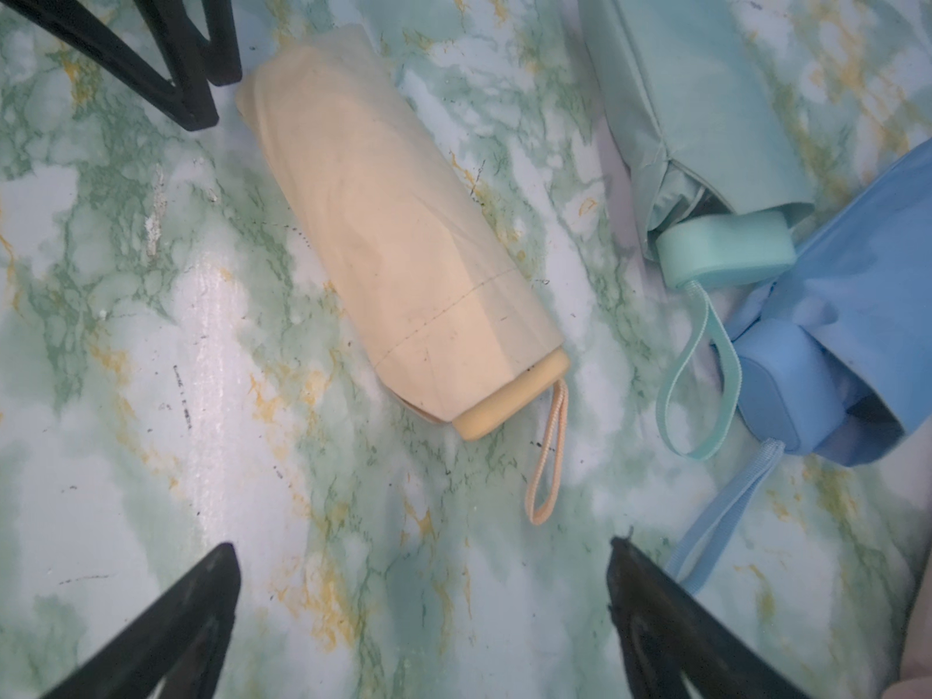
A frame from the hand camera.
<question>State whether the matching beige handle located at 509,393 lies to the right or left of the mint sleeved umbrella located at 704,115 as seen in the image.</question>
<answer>left</answer>
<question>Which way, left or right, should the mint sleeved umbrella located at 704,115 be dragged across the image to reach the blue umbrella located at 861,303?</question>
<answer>right</answer>
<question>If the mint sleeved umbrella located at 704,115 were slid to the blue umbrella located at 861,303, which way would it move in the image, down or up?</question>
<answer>down</answer>
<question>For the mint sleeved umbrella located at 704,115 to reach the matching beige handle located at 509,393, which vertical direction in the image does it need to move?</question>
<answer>down</answer>
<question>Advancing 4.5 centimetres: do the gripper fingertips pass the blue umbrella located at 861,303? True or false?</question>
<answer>false</answer>
